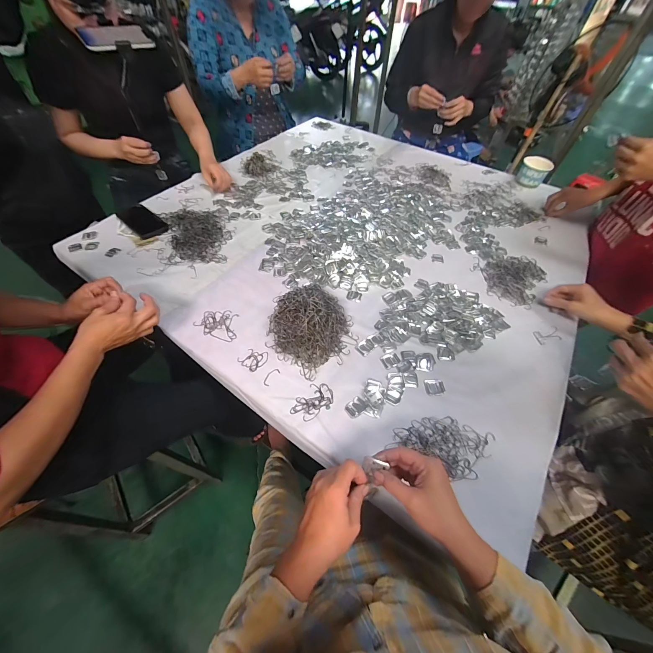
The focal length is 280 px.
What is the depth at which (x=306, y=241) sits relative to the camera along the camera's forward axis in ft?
2.529

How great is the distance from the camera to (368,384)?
21.18 inches

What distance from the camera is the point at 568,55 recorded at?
162.2 centimetres

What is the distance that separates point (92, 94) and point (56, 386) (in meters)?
0.945

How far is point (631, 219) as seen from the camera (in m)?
0.703

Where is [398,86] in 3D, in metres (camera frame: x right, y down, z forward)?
(0.310, -1.034, 1.211)

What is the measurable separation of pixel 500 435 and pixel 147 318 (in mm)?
663

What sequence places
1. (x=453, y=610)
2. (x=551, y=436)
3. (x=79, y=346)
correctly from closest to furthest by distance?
1. (x=453, y=610)
2. (x=79, y=346)
3. (x=551, y=436)

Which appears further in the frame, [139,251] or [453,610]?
[139,251]

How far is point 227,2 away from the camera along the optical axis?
1015 mm

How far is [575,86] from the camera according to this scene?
177.4cm

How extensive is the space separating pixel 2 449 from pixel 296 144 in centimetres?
124.0

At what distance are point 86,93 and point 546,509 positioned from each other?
1.566 meters

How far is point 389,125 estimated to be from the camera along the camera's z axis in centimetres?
227.8

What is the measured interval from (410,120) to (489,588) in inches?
60.94

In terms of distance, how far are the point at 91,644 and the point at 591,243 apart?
1.886m

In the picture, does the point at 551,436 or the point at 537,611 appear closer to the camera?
the point at 537,611

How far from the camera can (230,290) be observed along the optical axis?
68.5cm

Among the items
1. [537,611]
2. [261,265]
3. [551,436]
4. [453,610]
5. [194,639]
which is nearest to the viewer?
[537,611]

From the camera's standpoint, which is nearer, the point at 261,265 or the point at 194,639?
the point at 261,265

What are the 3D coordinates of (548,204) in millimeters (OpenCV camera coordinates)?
(698, -384, 885)

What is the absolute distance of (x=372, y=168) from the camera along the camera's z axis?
105.6 cm

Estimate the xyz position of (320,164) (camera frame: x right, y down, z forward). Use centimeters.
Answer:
(-2.2, -61.7, 106.9)
